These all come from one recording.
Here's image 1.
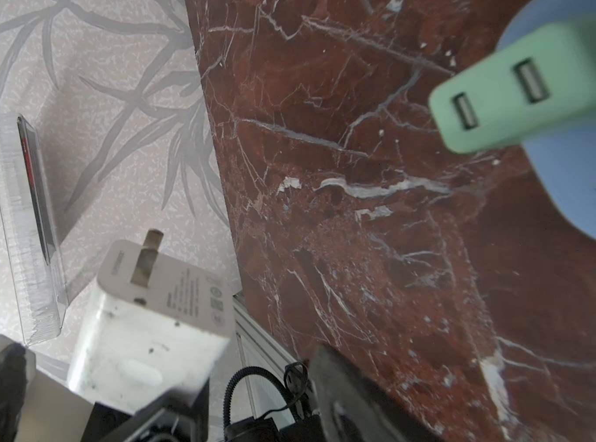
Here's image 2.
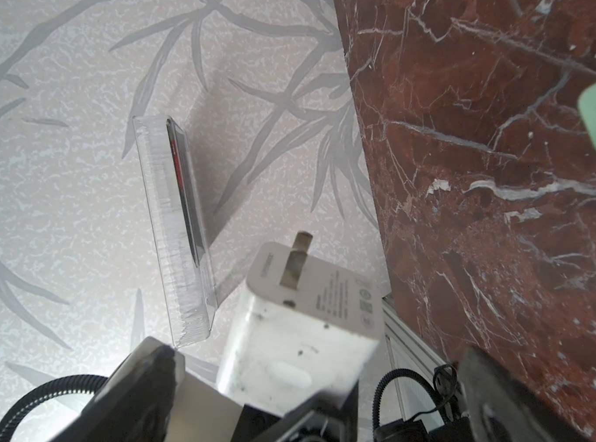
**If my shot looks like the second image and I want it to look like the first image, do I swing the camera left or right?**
right

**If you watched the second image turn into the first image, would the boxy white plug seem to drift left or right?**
left

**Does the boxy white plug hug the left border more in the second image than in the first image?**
no

